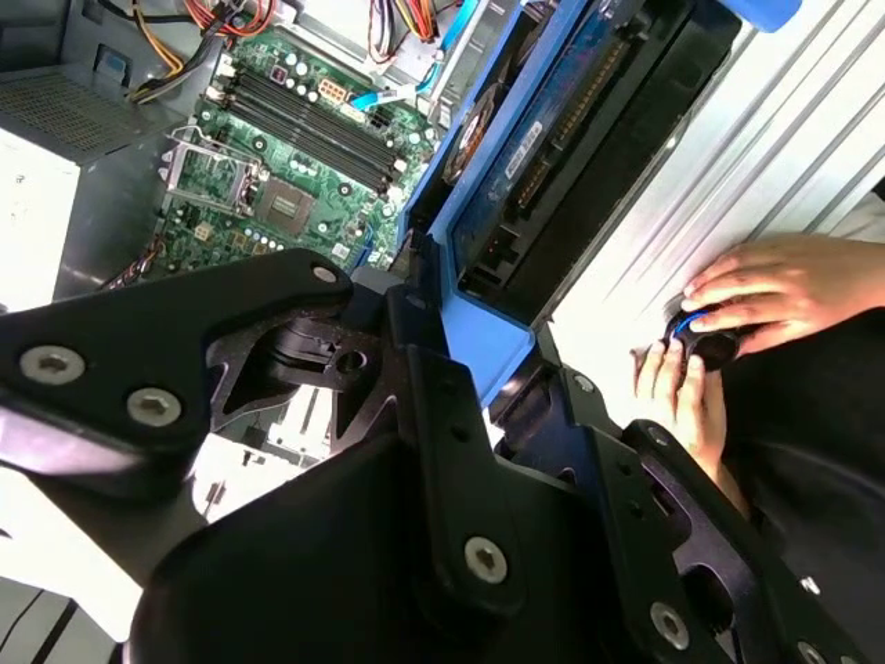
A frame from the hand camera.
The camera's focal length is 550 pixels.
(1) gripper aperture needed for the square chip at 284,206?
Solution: 4.1 cm, roughly.
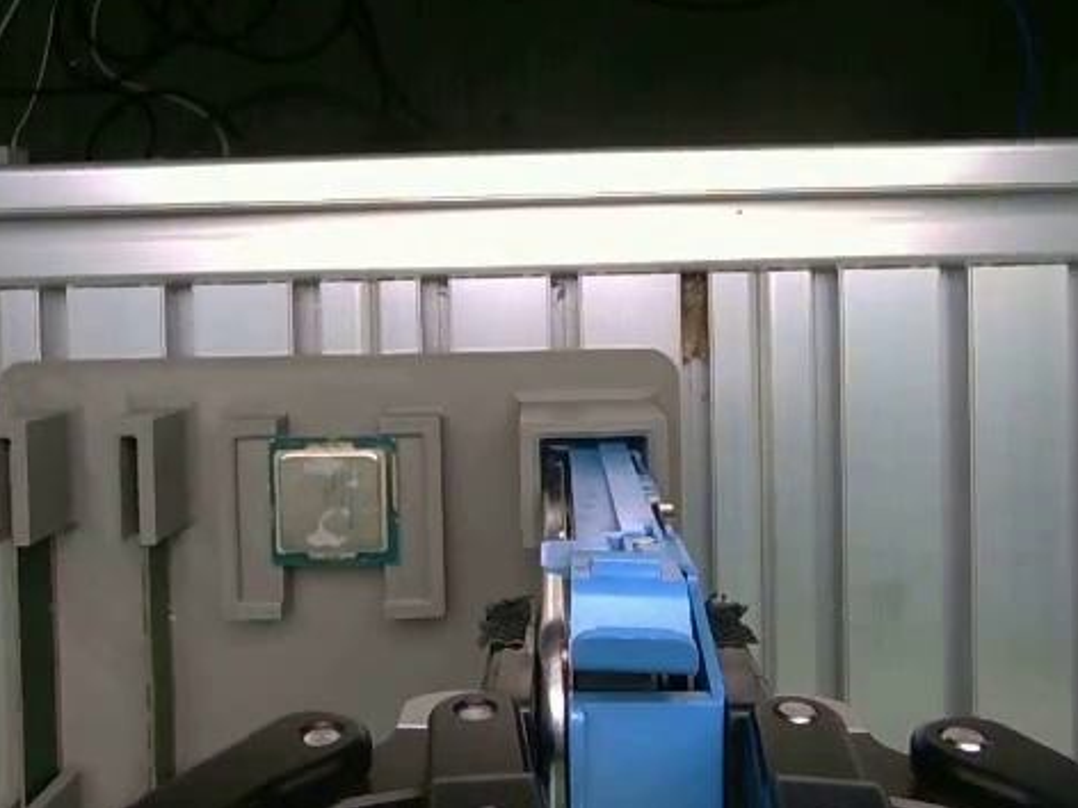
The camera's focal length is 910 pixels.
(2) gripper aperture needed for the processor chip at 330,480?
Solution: 3.4 cm, roughly.
